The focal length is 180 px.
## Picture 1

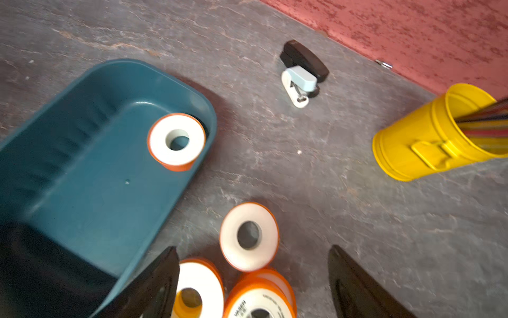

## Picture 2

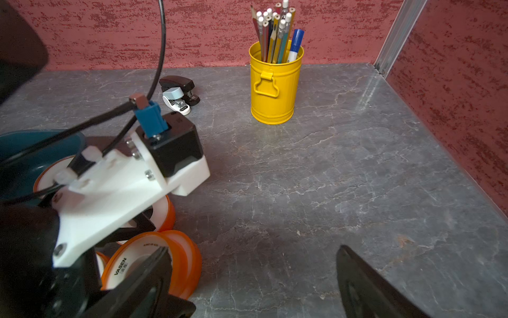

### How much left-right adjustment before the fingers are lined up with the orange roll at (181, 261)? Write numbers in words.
Seven centimetres to the left

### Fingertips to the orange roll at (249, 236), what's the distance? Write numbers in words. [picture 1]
Fifteen centimetres

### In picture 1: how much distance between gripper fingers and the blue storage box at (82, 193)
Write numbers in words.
Twenty-four centimetres

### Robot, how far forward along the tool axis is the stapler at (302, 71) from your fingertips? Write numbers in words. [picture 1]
Twenty-six centimetres

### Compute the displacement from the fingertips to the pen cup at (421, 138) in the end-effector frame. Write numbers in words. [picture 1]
Twenty-two centimetres to the right, then zero centimetres up, then sixteen centimetres forward

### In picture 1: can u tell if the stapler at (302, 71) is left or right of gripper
Right

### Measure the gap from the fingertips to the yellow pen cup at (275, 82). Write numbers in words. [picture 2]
Twenty-six centimetres

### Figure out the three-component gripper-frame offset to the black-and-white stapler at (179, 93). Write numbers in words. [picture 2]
Fifteen centimetres to the left, then three centimetres up, then thirty-one centimetres forward

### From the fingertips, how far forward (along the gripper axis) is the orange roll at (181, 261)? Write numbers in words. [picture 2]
Five centimetres

